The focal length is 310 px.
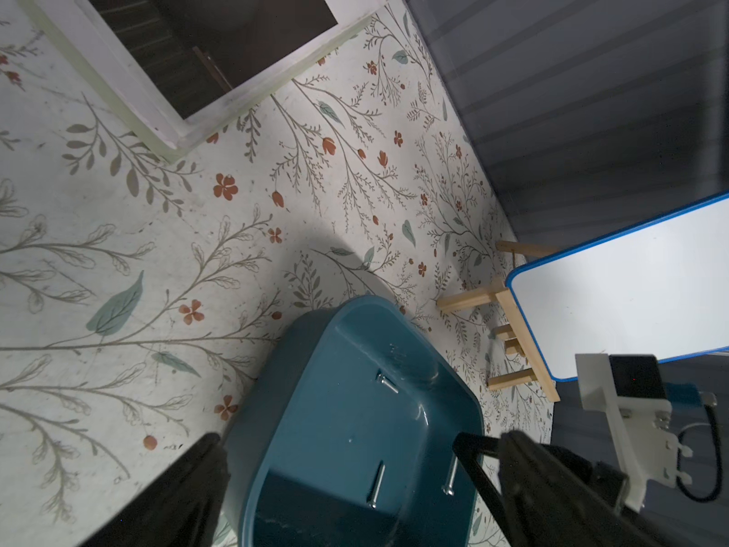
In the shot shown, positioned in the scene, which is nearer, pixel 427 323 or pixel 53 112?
pixel 53 112

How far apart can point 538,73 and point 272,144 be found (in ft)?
1.265

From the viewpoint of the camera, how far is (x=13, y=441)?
5.12 inches

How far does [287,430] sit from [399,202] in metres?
0.233

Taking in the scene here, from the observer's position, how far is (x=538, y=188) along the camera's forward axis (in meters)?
0.545

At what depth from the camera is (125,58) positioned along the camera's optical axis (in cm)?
13.1

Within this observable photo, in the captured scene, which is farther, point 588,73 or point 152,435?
point 588,73

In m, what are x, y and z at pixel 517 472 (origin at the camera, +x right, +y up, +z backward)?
(0.042, -0.051, -0.085)

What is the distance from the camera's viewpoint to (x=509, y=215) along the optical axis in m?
0.620

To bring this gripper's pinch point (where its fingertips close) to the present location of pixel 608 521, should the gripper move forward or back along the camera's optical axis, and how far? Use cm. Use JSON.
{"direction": "back", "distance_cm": 3.4}

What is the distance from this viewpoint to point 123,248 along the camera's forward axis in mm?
161

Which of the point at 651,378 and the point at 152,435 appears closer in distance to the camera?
the point at 152,435

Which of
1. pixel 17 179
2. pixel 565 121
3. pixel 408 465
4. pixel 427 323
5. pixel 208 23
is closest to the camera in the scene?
pixel 17 179

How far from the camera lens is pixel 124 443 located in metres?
0.157

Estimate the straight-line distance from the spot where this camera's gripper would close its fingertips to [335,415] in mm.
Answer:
171

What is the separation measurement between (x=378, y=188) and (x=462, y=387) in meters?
0.196

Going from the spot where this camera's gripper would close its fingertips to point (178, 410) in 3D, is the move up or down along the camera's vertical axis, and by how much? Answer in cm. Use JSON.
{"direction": "down", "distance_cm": 2.4}

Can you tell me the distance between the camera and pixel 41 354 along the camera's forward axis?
0.138 meters

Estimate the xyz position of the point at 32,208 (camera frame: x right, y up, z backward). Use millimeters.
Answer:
(-152, 28, -137)

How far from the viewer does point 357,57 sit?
30.2cm

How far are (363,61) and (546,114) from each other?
297 millimetres

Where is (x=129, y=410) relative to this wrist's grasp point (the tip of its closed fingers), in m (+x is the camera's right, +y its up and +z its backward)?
(-0.122, -0.017, -0.064)

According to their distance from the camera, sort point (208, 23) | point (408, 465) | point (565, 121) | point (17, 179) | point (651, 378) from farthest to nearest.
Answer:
1. point (565, 121)
2. point (408, 465)
3. point (651, 378)
4. point (208, 23)
5. point (17, 179)

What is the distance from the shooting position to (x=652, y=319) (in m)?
0.340

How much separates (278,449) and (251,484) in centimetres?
7.8

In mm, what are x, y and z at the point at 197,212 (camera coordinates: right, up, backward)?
(-103, 36, -189)

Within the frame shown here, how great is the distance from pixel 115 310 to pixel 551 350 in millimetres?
435
